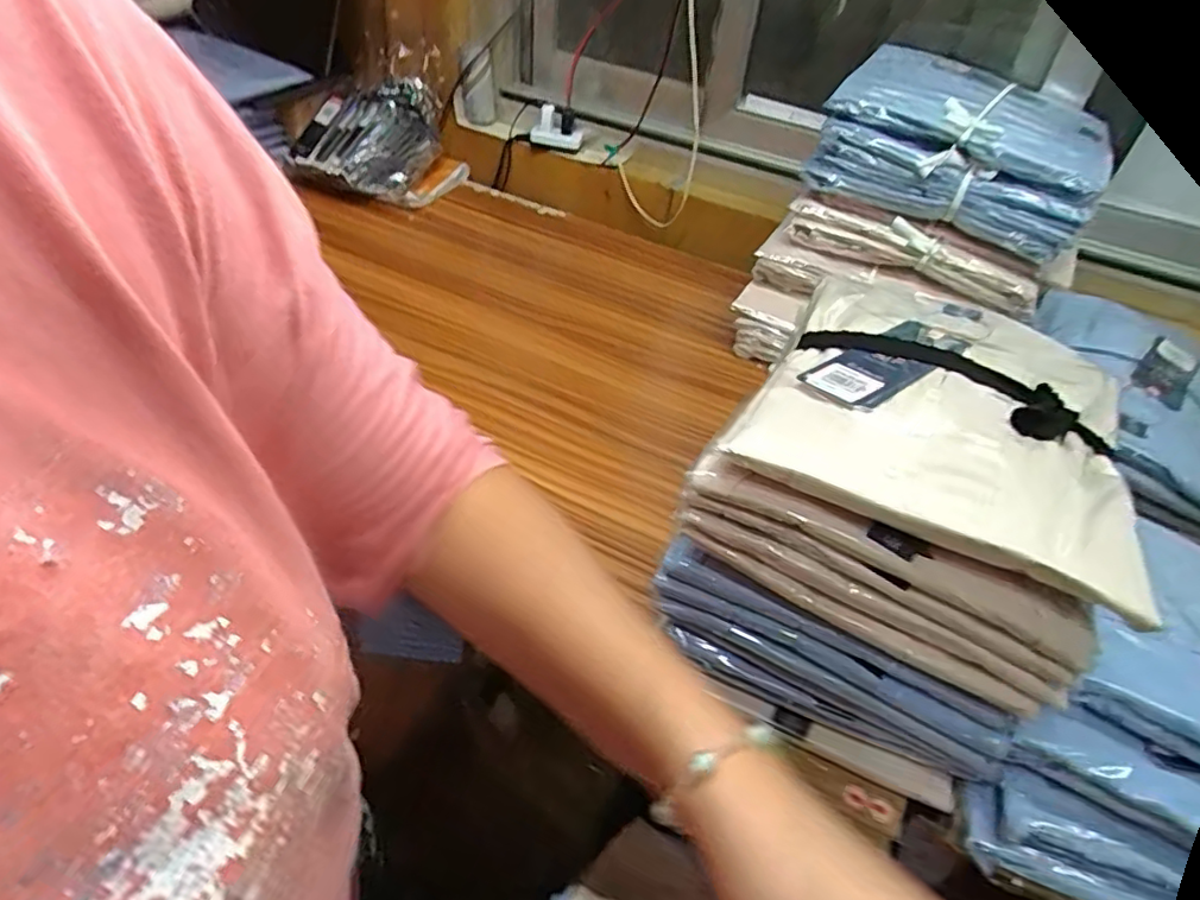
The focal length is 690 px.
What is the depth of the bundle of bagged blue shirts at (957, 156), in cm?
71.7
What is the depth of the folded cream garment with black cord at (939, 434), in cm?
41.0
